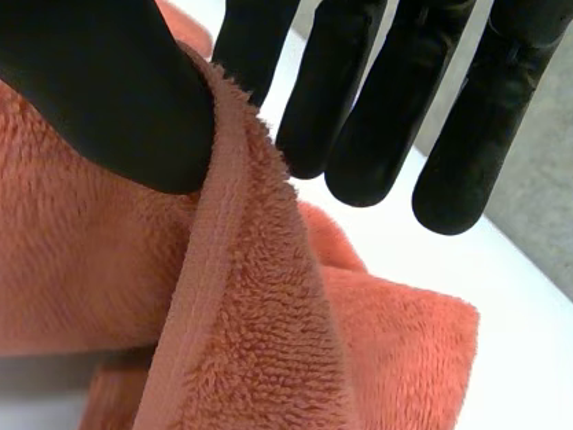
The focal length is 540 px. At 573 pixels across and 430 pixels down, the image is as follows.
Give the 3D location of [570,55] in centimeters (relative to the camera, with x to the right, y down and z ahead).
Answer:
(31.6, -17.7, 60.1)

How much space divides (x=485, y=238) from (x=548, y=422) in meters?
0.241

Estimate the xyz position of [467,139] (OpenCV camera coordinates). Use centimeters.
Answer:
(4.1, -1.7, 12.2)

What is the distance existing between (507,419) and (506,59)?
0.345 meters

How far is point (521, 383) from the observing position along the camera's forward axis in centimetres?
43.1

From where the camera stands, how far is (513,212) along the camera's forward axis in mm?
650

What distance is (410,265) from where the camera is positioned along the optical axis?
1.521 ft

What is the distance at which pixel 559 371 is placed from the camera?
0.477m

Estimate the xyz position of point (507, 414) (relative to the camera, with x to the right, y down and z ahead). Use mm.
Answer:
(162, 146, 394)

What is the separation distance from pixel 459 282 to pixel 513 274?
0.393 ft

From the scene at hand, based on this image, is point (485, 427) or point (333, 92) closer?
point (333, 92)

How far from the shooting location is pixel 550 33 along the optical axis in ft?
0.376

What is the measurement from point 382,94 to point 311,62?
0.025 metres

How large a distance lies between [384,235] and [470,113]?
360mm

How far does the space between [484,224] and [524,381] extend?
9.58 inches

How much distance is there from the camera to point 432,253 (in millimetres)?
503

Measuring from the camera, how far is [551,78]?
2.015 ft

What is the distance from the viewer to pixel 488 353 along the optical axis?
0.435 meters

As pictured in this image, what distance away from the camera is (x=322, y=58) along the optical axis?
143 mm
